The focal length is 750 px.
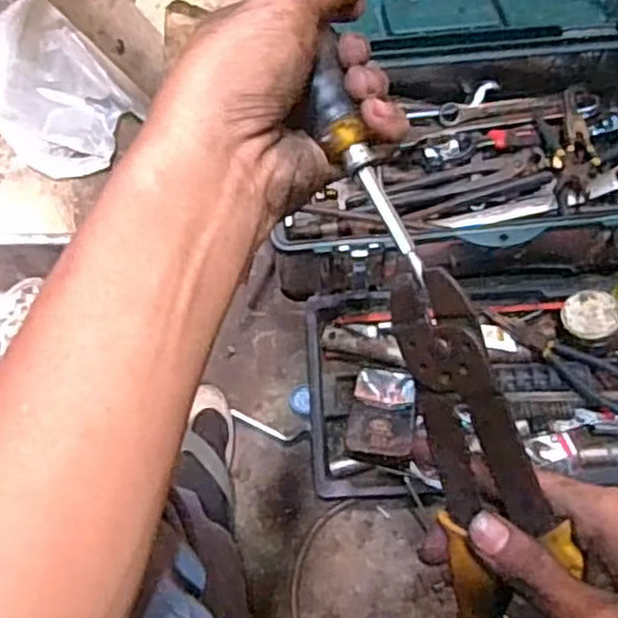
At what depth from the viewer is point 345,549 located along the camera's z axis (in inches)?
30.37

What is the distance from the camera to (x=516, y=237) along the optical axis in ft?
2.368

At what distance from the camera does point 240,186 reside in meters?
0.262

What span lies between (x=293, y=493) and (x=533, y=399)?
266mm

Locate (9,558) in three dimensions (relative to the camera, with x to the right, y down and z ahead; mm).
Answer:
(-87, 72, 225)

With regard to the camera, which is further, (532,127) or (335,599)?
(532,127)

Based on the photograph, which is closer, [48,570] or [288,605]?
[48,570]

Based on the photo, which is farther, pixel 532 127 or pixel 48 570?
pixel 532 127

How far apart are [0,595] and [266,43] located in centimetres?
19.2

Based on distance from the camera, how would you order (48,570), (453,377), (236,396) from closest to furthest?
(48,570)
(453,377)
(236,396)

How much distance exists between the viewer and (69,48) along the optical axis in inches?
34.20

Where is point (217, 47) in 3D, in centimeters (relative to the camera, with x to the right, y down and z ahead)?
(-3.2, -9.2, 25.7)

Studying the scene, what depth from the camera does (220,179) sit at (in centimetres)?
25.6

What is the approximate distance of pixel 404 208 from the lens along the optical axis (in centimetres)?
80.7

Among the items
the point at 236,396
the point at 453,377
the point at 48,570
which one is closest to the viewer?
the point at 48,570

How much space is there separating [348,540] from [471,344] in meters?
0.518

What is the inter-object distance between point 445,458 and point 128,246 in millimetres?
171

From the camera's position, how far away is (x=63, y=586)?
233 mm

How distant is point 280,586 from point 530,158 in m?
0.517

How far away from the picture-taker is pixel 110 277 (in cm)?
24.4

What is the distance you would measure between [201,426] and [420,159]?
377 mm

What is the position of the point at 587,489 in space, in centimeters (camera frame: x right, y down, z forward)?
(11.3, 7.2, 30.8)

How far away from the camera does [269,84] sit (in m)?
0.256
